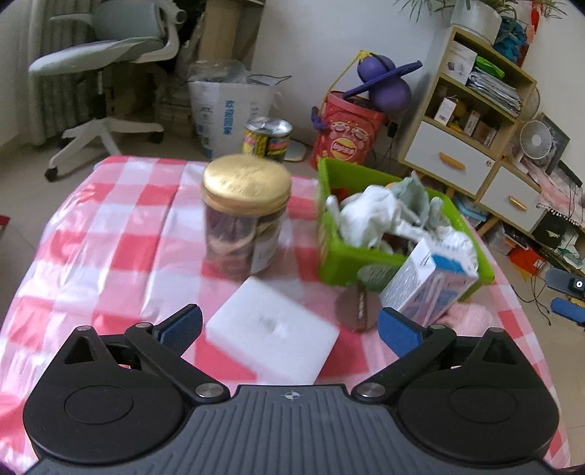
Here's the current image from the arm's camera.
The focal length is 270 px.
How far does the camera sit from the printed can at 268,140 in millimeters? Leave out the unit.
281
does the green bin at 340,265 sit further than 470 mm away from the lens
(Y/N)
N
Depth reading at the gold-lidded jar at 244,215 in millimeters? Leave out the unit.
228
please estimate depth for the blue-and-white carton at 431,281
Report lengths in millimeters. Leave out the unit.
225
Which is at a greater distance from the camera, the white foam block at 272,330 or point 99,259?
point 99,259
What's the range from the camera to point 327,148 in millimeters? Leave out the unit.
1088
